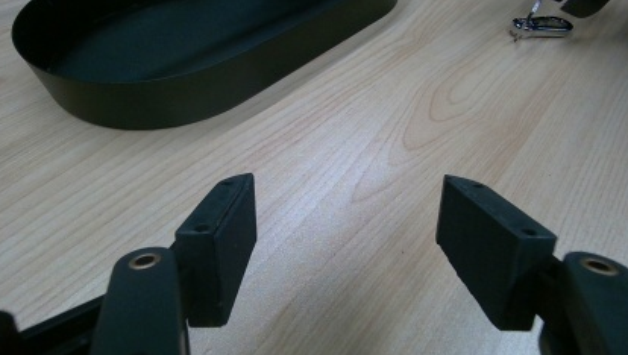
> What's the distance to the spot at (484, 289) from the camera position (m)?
0.077 metres
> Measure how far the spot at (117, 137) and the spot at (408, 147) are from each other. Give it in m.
0.157 metres
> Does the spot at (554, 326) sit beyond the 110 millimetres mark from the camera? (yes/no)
no
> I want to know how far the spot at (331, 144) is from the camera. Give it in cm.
17.6 centimetres
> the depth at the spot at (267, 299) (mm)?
126 millimetres
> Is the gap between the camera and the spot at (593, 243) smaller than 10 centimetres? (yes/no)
no
